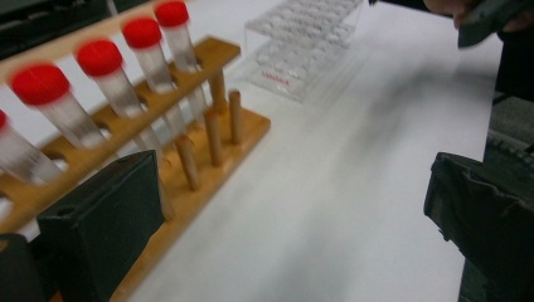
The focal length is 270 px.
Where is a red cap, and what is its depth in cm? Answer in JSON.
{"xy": [98, 58], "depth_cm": 13.5}
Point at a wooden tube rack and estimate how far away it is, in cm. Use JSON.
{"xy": [32, 198], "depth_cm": 13.4}
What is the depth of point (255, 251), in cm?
20.6
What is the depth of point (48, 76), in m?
0.123
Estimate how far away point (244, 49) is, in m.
0.394
